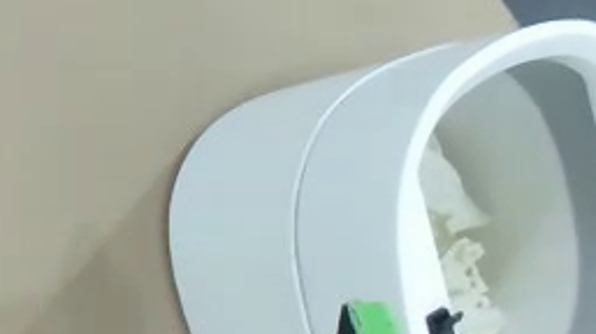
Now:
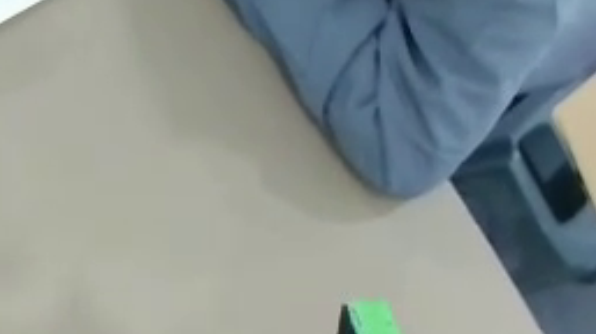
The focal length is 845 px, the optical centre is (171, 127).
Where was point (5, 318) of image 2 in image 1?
out of view
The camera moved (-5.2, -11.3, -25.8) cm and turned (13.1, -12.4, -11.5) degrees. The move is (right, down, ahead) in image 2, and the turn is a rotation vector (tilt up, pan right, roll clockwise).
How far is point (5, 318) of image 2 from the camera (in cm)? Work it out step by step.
In image 1: out of view, so can't triangulate
Depth ≈ 52.2 cm
